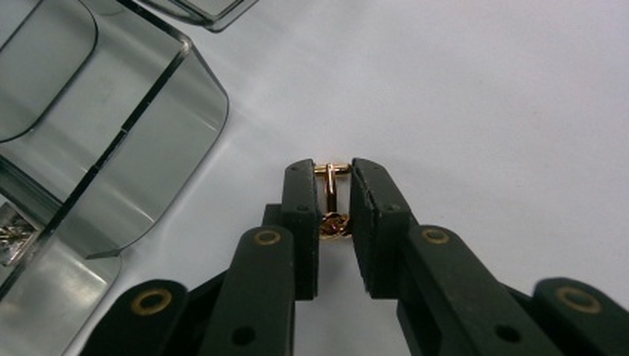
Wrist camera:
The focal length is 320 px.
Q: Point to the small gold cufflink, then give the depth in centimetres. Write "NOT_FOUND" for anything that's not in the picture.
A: column 333, row 203, 9.5 cm
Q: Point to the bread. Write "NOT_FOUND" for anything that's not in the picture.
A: NOT_FOUND
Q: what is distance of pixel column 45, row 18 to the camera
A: 12.4 cm
